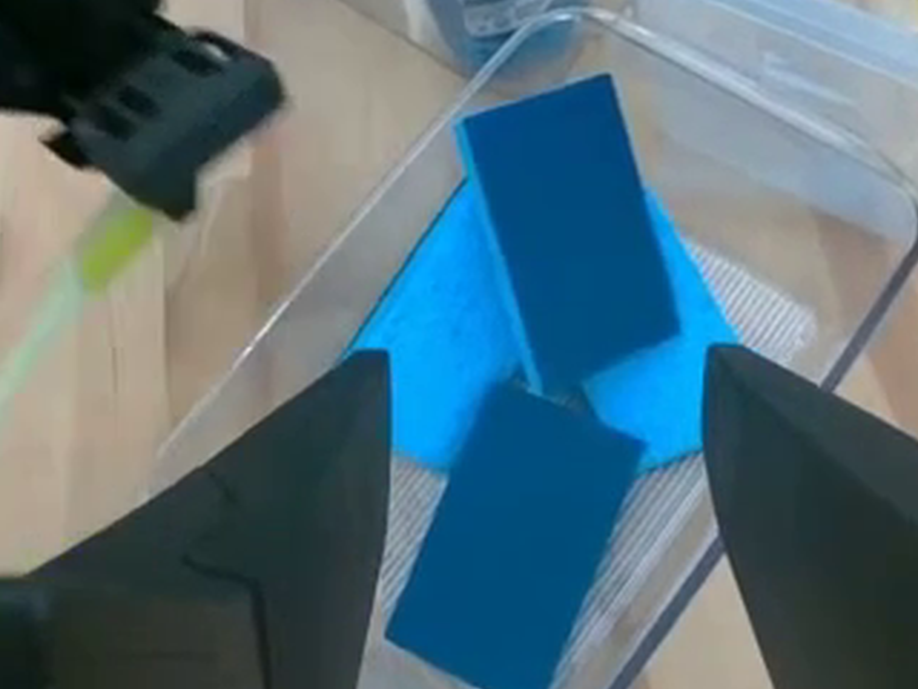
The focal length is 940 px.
Query: i wonder if the blue sponge @ (540, 480) is wider than 0.094 meters
Result: No
